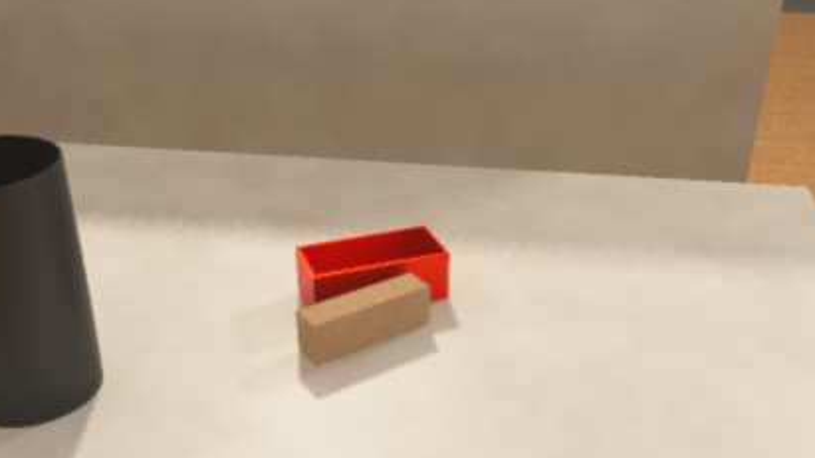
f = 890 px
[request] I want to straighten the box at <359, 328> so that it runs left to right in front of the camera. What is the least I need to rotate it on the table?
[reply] Approx. 34°
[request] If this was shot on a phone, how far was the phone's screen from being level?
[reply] Approx. 63°
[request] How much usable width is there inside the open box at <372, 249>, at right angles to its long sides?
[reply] Approx. 1.7 in
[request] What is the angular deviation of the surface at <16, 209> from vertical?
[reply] Approx. 0°
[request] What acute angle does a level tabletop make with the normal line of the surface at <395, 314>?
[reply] Approx. 0°
